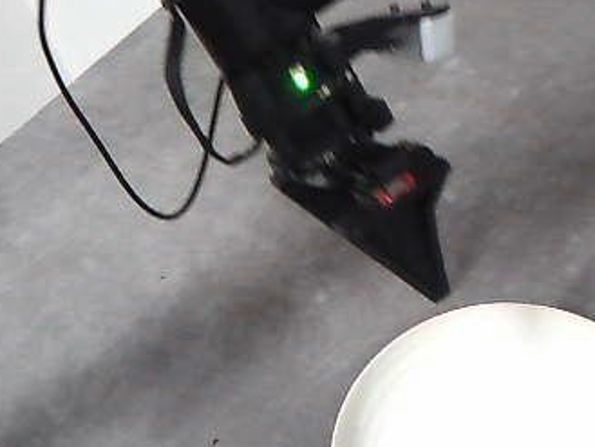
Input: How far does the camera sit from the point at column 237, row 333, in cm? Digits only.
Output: 61.0
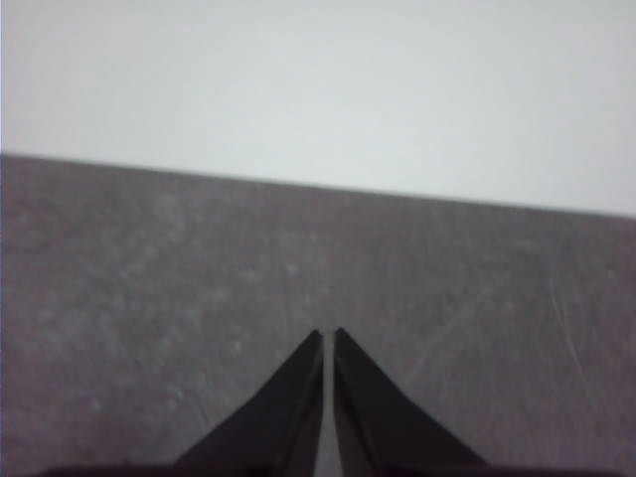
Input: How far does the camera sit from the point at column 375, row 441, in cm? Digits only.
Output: 7.2
